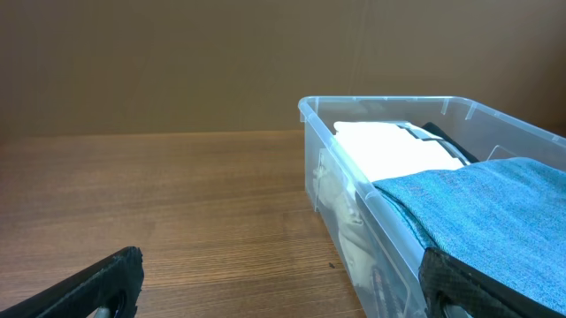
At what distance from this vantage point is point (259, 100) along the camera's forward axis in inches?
23.52

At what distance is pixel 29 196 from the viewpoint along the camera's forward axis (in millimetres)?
398

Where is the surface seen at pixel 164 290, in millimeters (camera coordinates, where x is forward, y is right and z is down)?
(283, -118, 130)

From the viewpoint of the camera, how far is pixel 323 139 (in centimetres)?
30.6

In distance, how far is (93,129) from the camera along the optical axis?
1.871 ft

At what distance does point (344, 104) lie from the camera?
0.422m

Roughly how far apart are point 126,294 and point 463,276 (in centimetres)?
9.5

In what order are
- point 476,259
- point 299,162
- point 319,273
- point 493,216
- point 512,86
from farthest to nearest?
point 512,86 → point 299,162 → point 319,273 → point 493,216 → point 476,259

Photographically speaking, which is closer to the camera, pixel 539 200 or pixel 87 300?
pixel 87 300

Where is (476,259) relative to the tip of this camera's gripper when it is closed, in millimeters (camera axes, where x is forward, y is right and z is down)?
(77, 117, 27)

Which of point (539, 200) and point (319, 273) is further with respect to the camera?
point (319, 273)

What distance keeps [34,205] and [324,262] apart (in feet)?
1.277

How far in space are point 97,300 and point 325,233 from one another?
31.2 cm

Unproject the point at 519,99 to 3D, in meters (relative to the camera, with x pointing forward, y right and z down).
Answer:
(0.705, 0.584, -0.150)

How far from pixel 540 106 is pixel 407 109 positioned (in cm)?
54.6

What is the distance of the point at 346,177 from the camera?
0.840ft

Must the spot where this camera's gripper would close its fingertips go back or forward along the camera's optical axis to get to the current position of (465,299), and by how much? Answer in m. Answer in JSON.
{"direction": "back", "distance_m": 0.023}

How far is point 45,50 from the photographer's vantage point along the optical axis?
492 millimetres

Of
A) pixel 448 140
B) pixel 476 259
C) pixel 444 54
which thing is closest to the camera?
pixel 476 259

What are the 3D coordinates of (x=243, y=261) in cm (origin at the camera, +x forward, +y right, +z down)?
(31.8, -4.5, 11.4)

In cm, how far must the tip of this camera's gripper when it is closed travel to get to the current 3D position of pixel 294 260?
24.2

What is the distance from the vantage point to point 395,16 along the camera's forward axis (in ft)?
1.822

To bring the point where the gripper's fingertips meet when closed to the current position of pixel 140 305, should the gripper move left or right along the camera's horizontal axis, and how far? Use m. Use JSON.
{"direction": "left", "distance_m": 0.135}

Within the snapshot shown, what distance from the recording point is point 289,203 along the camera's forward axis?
414 millimetres

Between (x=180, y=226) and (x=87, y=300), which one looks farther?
(x=180, y=226)

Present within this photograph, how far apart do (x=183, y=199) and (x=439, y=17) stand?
591 millimetres

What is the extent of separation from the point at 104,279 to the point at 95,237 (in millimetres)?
323
